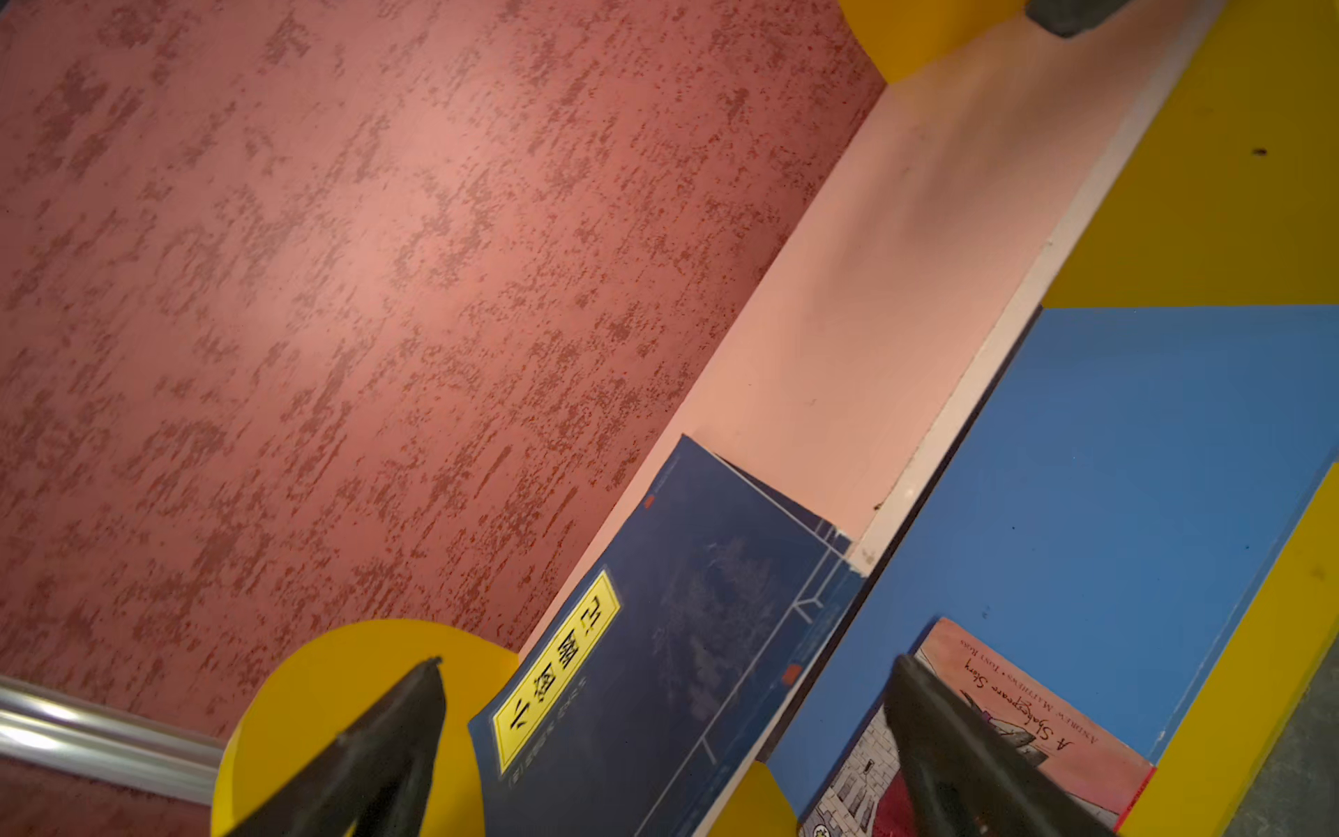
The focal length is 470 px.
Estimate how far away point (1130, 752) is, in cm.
26.6
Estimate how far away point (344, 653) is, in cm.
24.8
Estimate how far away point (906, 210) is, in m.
0.252
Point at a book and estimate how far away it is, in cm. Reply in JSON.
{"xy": [1099, 771], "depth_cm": 27.1}
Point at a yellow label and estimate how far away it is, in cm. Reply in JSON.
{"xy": [537, 692], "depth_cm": 23.3}
